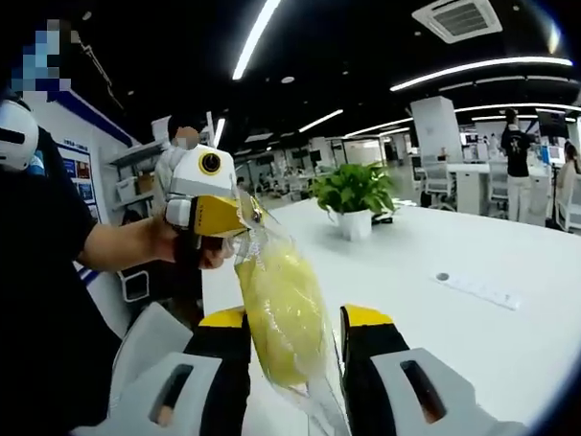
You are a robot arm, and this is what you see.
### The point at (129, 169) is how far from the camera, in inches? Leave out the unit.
90.3

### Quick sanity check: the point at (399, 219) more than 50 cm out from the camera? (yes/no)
Yes.

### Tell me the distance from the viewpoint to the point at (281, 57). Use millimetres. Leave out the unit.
2303

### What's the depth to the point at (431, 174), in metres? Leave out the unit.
2.608

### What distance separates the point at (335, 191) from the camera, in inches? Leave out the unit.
30.3

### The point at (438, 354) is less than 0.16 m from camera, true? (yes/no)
No.

